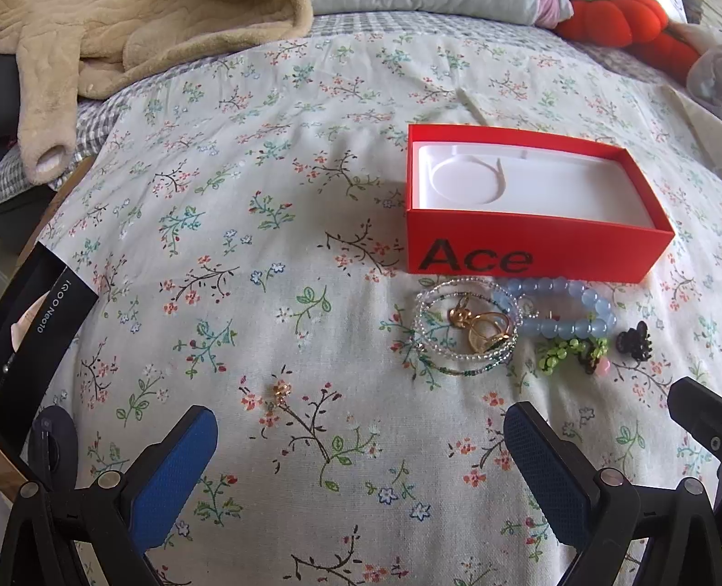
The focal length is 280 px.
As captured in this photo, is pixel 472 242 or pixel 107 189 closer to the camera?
pixel 472 242

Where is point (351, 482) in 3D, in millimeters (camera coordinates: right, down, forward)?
(-5, 93, 148)

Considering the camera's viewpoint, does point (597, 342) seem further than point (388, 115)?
No

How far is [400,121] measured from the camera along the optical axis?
1.038ft

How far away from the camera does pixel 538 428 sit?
0.08 m

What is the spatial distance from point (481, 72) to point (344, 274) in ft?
1.23

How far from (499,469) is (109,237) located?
376mm

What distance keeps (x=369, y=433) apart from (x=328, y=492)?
0.124 ft

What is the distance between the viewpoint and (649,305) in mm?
180

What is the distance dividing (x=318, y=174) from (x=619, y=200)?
24.2 cm

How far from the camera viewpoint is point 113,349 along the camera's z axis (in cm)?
19.7

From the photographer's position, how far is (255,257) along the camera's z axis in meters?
0.23

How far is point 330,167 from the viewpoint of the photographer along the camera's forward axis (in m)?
0.28

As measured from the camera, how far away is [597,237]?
16.1 centimetres

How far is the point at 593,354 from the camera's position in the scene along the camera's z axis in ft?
0.53

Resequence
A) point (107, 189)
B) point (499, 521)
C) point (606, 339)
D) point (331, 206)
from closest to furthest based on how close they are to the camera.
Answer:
point (499, 521)
point (606, 339)
point (331, 206)
point (107, 189)

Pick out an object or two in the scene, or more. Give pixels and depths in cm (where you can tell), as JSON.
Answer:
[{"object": "blue bead bracelet", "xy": [563, 311]}, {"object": "pink bead", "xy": [602, 367], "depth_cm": 15.9}, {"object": "small gold earring", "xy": [280, 390], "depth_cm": 18.0}, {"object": "black box", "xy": [37, 325]}, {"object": "open red box", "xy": [536, 257], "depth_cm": 18.7}]

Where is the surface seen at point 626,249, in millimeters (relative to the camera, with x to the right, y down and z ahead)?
(167, -29, 163)
